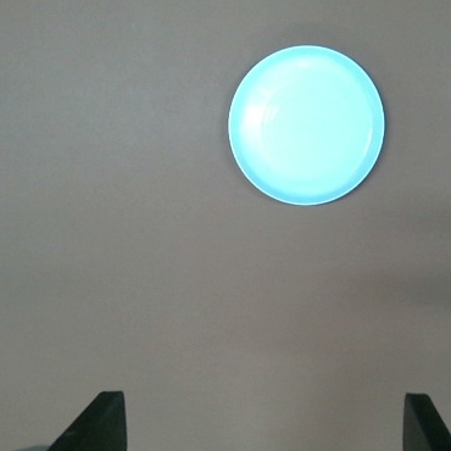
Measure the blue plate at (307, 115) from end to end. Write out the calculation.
Real size ≈ 18.4 cm
Edge pixels: (306, 46), (306, 204)
Apparent size = 204 - 46 = 158 px
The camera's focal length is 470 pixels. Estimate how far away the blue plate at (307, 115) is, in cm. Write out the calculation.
Depth = focal length * real size / apparent size = 470 * 18.4 / 158 = 54.7 cm
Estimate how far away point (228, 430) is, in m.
0.662
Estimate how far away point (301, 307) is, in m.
0.621
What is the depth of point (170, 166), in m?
0.597
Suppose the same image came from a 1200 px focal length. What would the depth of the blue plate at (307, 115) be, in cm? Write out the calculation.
Depth = focal length * real size / apparent size = 1200 * 18.4 / 158 = 139.7 cm
